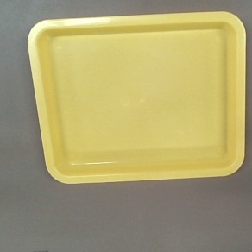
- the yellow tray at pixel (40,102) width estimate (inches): 13
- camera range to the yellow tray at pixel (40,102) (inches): 21
